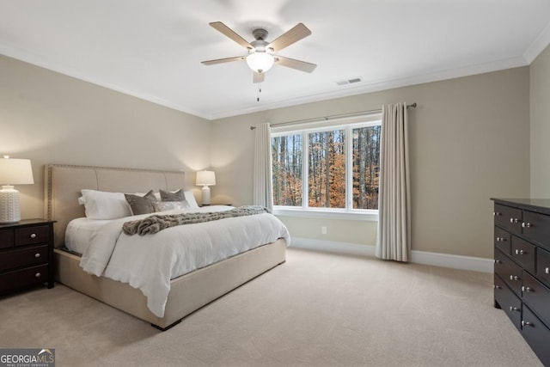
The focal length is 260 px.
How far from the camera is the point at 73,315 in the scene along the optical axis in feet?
7.30

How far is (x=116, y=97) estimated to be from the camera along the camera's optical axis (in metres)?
3.98

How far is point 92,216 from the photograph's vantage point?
3170 millimetres

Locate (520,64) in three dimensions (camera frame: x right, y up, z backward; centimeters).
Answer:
(299, 144, -312)

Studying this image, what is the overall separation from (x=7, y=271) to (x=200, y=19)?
3083 millimetres

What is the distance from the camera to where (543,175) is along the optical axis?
2.77 meters

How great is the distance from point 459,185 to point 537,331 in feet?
7.29

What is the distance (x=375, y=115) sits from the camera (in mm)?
4035

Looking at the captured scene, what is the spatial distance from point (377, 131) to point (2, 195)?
188 inches

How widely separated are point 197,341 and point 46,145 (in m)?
3.14

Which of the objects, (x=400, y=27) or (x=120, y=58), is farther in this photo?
(x=120, y=58)

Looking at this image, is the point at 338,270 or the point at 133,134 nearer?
the point at 338,270

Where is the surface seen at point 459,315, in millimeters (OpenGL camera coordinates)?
(1598, -1147, -2227)

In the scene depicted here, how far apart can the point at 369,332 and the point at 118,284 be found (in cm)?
216

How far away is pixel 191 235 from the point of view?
229cm

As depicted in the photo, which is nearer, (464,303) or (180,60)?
(464,303)

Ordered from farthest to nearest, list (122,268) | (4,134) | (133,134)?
(133,134), (4,134), (122,268)

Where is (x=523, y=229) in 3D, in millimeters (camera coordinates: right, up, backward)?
(1751, -321, -1808)

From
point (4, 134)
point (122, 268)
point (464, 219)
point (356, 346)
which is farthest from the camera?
point (464, 219)

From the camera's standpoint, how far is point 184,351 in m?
1.76

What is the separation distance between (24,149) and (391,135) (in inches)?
187

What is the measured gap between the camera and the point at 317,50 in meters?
2.97

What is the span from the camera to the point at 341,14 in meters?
2.32
